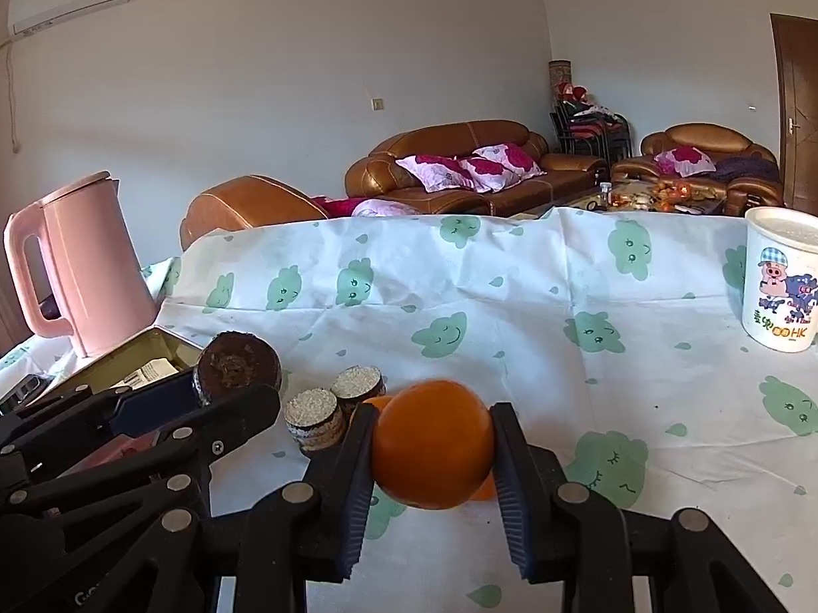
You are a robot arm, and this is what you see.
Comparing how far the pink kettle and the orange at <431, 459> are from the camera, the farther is the pink kettle.
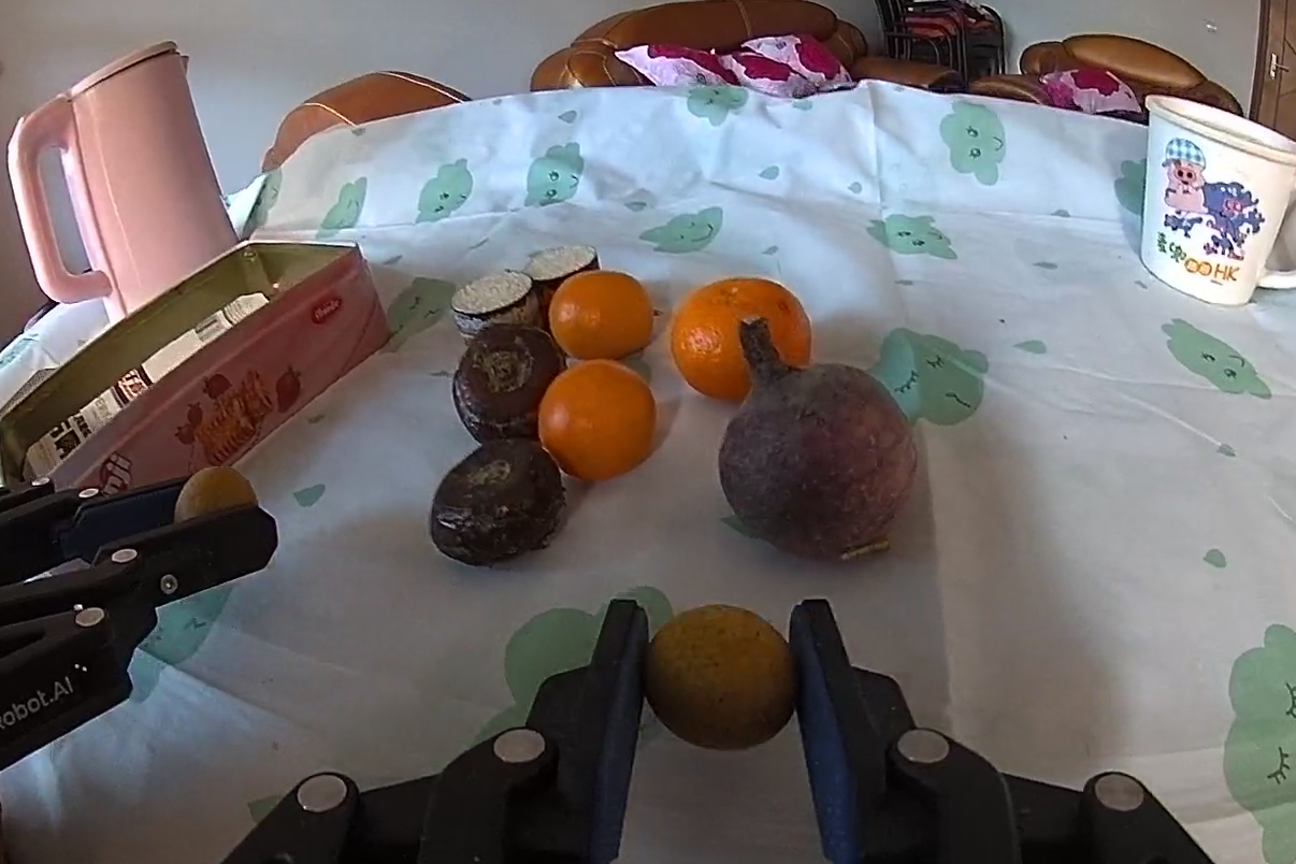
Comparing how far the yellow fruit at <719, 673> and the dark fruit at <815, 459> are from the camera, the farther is the dark fruit.
